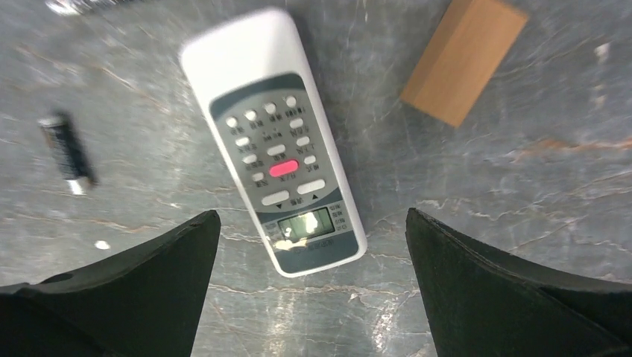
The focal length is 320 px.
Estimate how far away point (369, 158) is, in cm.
17.4
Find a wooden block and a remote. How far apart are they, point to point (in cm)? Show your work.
Wooden block: pixel (481, 25), depth ≈ 12.9 cm
Remote: pixel (244, 59), depth ≈ 14.0 cm
Gap in the image plane ≈ 9.8 cm
Depth gap = 14.0 − 12.9 = 1.1 cm
Total distance = √(gap in the image plane² + depth gap²) = √(9.8² + 1.1²) = 9.9 cm
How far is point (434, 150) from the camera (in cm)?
17.3
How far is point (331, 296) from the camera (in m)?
0.208
